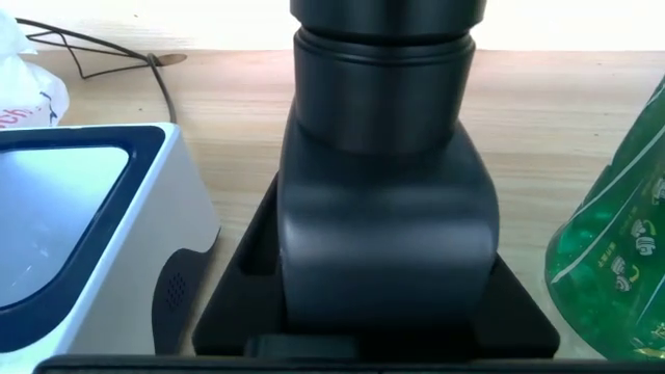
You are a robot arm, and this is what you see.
Tell me how far into the scene the green label at (618, 260) sits, measured from the camera.
[A] 63 mm
[B] 104 mm

B

From the viewpoint of this shot, is the white barcode scanner at (73, 239) under 60 mm away?
[A] Yes
[B] No

B

What's the distance to pixel (442, 113) from the camera position?
[A] 116 mm
[B] 380 mm
[C] 210 mm
[D] 64 mm

D

